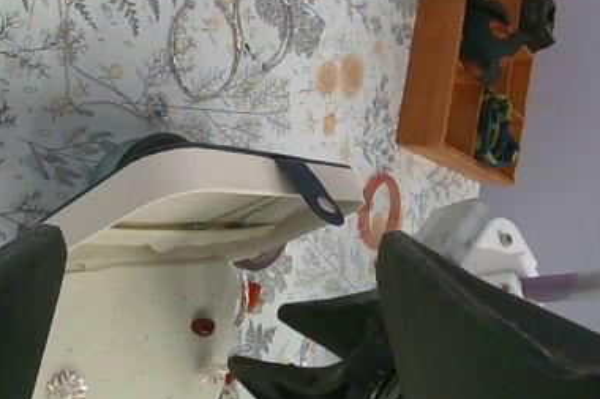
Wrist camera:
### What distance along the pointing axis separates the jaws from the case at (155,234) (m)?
Around 0.10 metres.

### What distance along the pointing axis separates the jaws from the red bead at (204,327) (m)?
Around 0.08 metres.

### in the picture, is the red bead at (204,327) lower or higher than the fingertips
The red bead at (204,327) is lower in the picture.

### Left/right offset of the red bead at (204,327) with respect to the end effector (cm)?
Left by 1 centimetre.

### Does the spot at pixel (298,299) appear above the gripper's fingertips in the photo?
No.

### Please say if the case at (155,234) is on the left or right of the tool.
Left.

